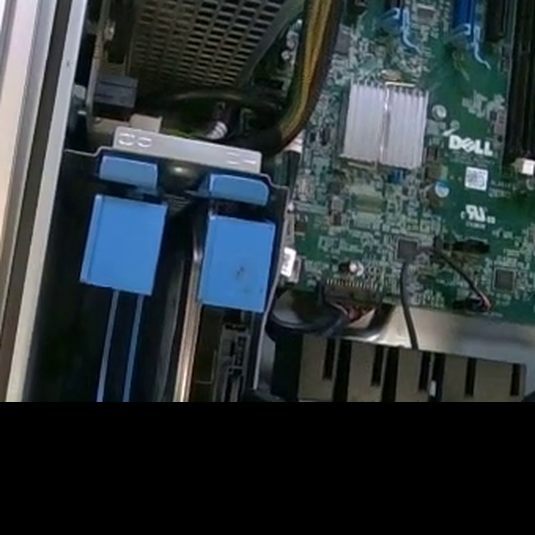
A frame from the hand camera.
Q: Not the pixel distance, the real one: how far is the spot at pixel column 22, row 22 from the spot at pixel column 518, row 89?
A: 0.275m
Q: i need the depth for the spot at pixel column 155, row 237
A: 0.175m
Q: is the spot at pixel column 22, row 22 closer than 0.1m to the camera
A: no
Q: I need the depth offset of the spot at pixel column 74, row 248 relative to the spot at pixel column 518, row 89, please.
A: -0.191m
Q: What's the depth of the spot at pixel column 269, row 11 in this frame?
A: 0.209m
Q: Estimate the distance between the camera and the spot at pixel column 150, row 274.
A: 0.174m
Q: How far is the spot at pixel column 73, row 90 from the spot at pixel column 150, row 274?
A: 0.056m
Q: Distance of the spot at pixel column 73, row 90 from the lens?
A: 0.166m
